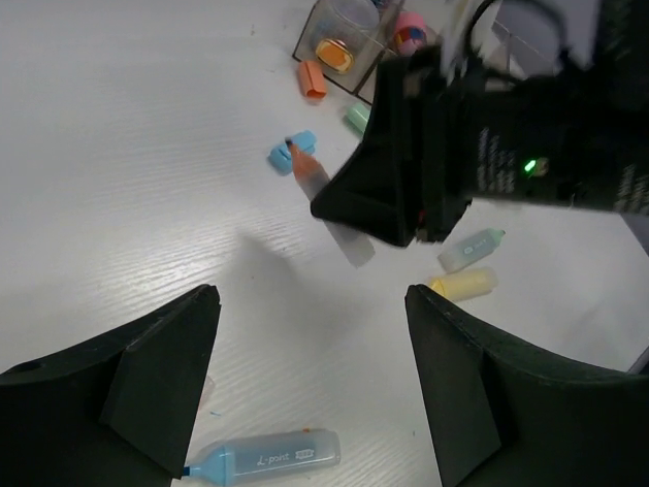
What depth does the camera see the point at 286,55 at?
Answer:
42.8 cm
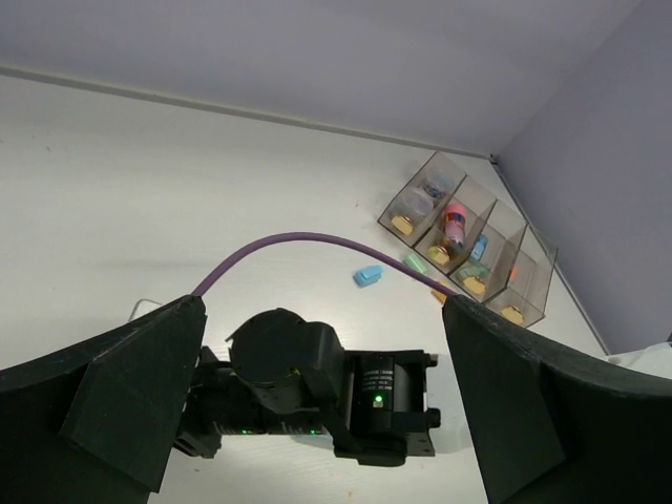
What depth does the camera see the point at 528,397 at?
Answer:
8.5 cm
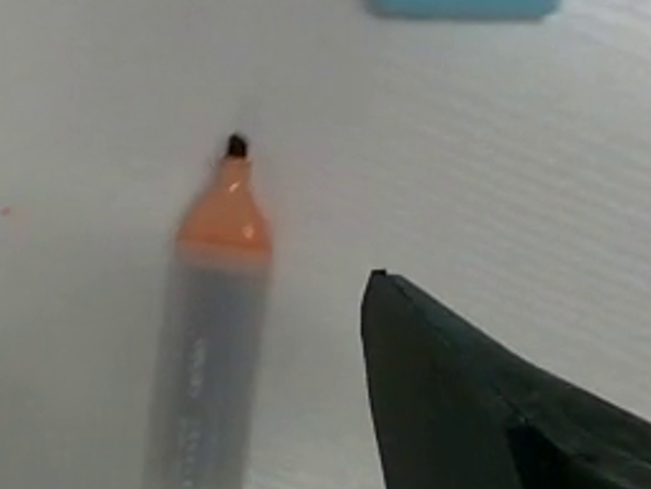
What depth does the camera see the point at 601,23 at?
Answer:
23.0 cm
